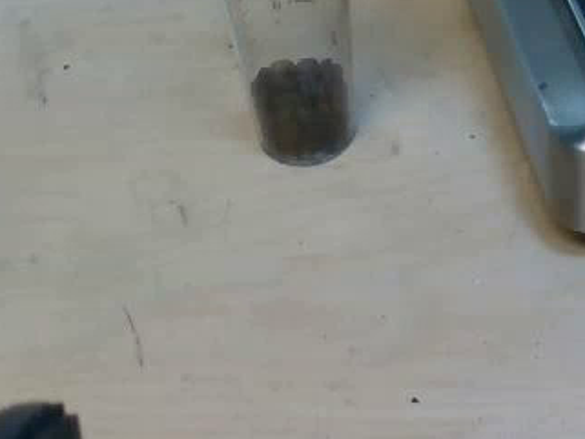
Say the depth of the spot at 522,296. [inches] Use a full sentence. Seen from the camera, the spot at 522,296 lies at a depth of 15.5in.
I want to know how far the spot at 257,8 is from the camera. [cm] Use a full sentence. The spot at 257,8 appears at a camera distance of 38.0cm.
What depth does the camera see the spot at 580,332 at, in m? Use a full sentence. The spot at 580,332 sits 0.382m from the camera.
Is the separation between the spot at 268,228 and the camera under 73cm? yes
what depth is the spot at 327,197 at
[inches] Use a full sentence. The z-distance from the camera to the spot at 327,197 is 17.1in.
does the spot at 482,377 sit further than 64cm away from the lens no
